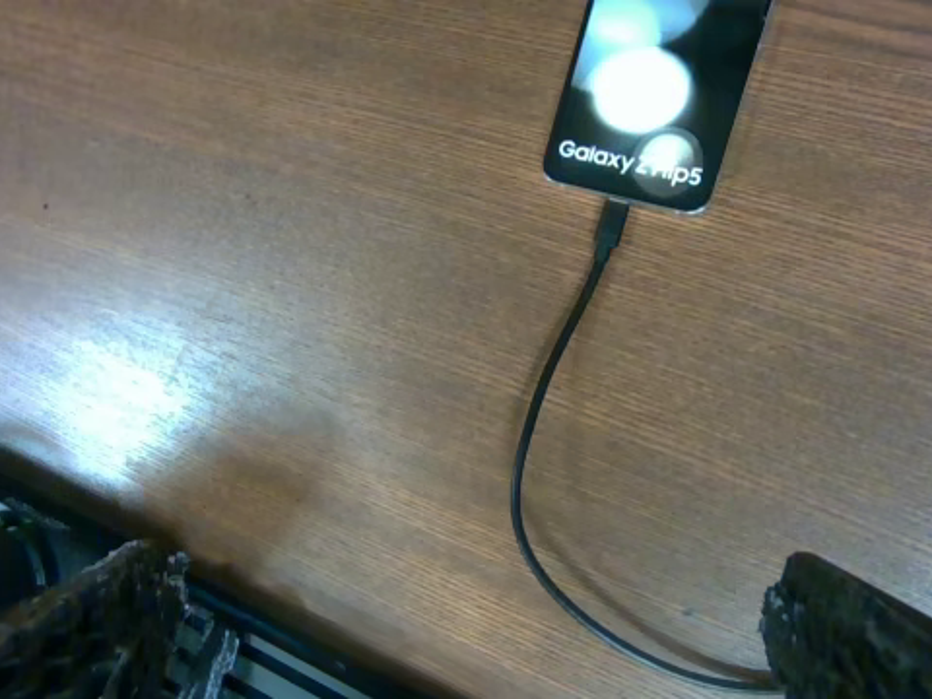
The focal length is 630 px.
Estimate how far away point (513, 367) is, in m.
0.283
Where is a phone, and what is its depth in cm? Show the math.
Location: (665, 57)
Opposite edges: (570, 64), (736, 112)
Size in pixels = √((736 − 570)² + (112 − 64)²) = 173 px
Actual size ≈ 7.1 cm
Distance from the camera = focal length × actual size ÷ size in pixels = 630 × 7.1 ÷ 173 = 25.9 cm
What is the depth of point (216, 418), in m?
0.333
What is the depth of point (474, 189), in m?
0.286
